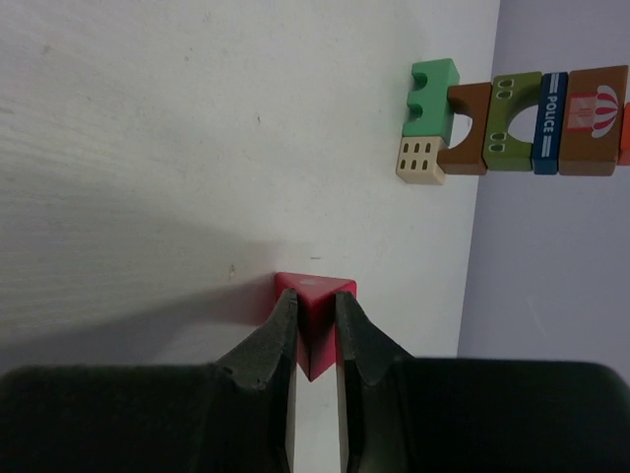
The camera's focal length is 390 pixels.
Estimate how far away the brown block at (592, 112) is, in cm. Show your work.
Actual size ≈ 6.2 cm
Opposite edges: (586, 174), (598, 69)
Size in the image = √((598 − 586)² + (174 − 69)²) = 106 px
Distance = focal length × actual size / size in the image = 390 × 6.2 / 106 = 22.8 cm
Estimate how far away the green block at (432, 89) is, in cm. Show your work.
Actual size ≈ 5.3 cm
Opposite edges: (426, 135), (437, 60)
Size in the image = √((437 − 426)² + (135 − 60)²) = 76 px
Distance = focal length × actual size / size in the image = 390 × 5.3 / 76 = 27.2 cm
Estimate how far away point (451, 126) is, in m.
0.288
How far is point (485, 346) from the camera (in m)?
0.567
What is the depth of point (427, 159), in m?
0.273
